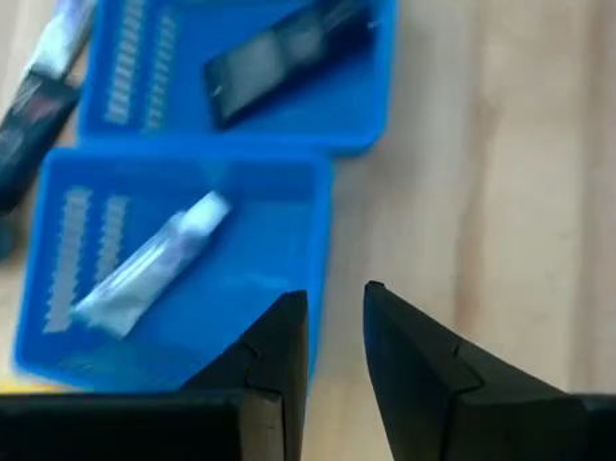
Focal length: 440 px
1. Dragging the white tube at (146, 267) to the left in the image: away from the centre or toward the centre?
away from the centre
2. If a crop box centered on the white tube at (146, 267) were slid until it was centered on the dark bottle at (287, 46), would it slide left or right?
right
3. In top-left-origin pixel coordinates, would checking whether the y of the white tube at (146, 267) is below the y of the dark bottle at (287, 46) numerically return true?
no
